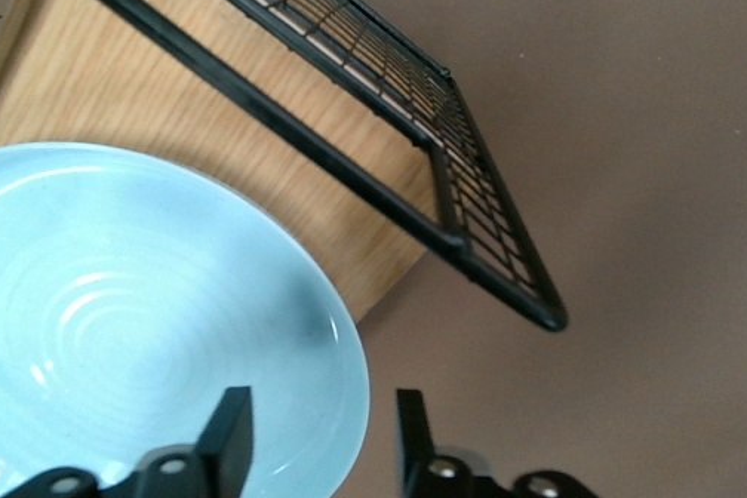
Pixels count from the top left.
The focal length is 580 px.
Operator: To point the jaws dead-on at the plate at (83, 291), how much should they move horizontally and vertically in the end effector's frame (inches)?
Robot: Left by 3.5 inches, up by 1.1 inches
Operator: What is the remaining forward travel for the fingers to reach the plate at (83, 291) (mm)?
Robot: 45 millimetres
